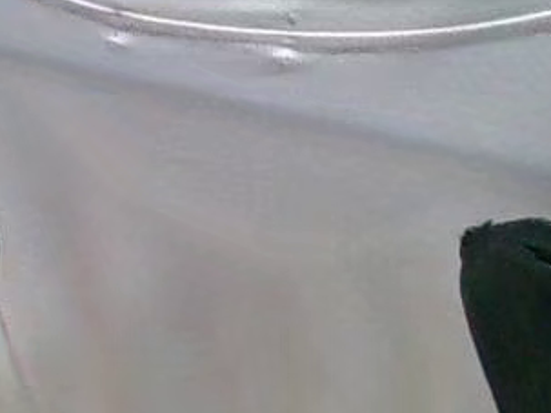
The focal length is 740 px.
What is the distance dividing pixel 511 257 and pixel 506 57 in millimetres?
188

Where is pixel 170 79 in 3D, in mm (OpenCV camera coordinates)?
(-39, -47, 273)

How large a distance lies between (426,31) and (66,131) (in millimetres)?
141

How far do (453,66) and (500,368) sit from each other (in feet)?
0.61

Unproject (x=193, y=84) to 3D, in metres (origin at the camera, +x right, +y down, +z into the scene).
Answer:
(-0.031, -0.045, 0.272)

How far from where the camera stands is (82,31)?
269mm

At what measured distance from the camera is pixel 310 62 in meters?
0.27

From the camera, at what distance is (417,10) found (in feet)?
0.86

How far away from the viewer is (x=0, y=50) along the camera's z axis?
278 millimetres

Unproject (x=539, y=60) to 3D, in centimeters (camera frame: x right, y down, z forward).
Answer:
(8.8, -5.0, 26.5)

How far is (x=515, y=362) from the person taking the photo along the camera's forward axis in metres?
0.09

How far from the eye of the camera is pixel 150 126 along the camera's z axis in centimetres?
28.5

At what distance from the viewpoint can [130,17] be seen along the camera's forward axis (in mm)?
266

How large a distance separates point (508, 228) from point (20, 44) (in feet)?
0.75

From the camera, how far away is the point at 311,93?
268 millimetres

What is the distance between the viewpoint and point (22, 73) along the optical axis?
0.28 meters
